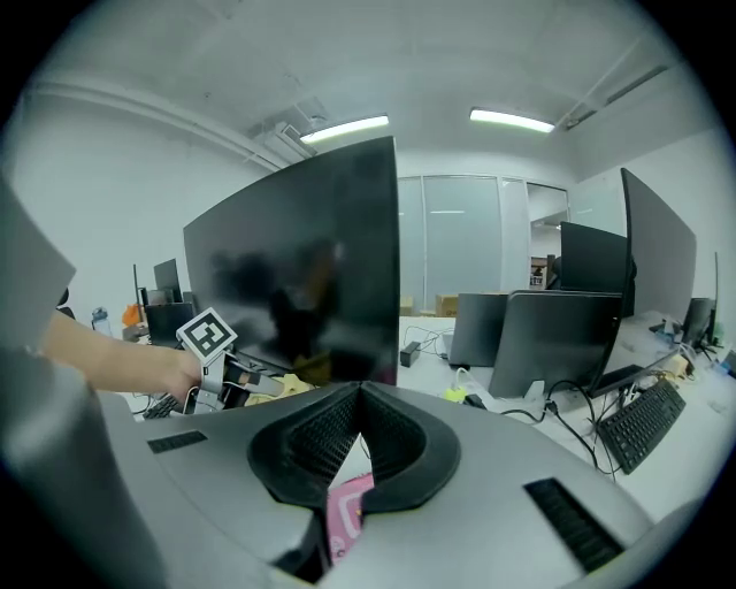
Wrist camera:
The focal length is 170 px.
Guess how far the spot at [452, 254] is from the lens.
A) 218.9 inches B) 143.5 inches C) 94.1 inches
C)
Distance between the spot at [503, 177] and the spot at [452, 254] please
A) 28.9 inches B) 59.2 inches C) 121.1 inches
B)
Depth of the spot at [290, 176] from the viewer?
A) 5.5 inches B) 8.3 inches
B)
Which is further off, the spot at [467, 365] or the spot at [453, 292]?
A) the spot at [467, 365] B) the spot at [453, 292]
B)
